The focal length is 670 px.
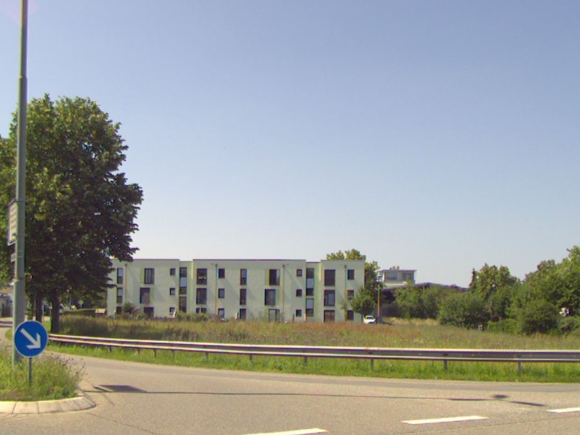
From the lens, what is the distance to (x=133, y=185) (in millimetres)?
40085

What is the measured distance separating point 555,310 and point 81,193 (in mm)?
46609

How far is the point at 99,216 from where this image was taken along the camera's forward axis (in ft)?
125

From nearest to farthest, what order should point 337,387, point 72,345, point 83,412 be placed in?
point 83,412, point 337,387, point 72,345

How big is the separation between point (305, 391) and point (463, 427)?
153 inches

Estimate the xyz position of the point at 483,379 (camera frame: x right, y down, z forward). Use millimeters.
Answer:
(4391, 3571, 15537)

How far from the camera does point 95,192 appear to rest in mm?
42963

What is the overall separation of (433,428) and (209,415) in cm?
300

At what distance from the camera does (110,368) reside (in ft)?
54.3

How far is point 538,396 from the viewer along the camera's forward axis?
40.6ft

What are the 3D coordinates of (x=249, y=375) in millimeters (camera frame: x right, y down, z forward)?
(-949, 3486, 15043)

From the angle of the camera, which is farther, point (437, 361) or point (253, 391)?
point (437, 361)

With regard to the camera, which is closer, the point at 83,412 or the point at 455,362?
the point at 83,412

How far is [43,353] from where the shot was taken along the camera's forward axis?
1471 cm

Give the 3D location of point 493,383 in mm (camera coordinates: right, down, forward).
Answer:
(4269, 3407, 14381)

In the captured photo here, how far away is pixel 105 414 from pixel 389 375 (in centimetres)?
898

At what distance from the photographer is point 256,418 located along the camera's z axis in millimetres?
8841

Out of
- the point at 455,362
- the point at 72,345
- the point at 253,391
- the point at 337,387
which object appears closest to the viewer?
the point at 253,391

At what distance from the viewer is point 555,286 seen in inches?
2628

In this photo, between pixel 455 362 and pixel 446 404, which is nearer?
pixel 446 404

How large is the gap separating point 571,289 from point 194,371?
190 ft

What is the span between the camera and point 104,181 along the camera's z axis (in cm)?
3707

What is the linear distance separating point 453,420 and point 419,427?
91 centimetres
